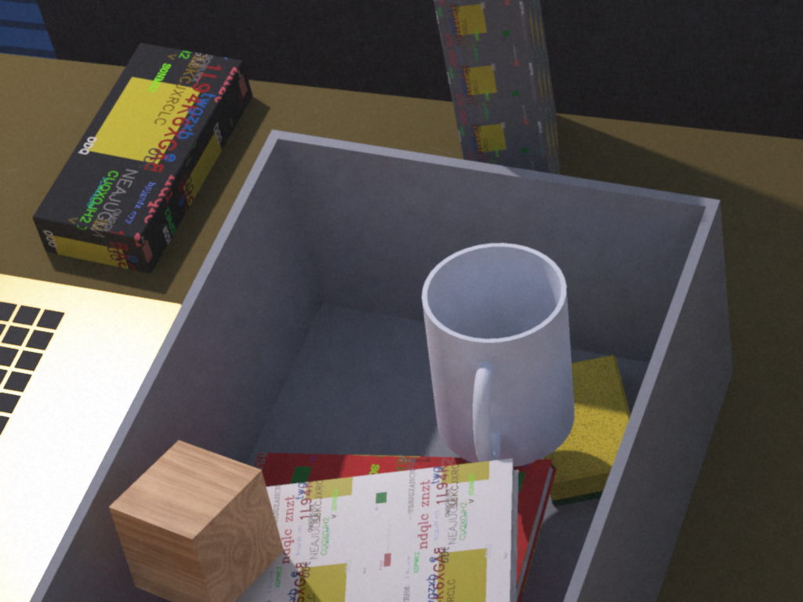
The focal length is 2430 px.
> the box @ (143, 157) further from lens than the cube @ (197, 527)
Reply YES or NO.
YES.
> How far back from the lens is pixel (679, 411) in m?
About 1.48 meters.
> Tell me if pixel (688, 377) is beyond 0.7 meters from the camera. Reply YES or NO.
YES.
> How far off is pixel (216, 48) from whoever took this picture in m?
About 2.22 meters.
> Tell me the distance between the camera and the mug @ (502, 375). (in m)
About 1.43 meters.
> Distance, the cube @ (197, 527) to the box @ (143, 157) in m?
About 0.48 meters.
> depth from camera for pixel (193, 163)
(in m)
About 1.78 meters.
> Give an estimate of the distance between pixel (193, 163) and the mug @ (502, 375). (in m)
About 0.43 meters.
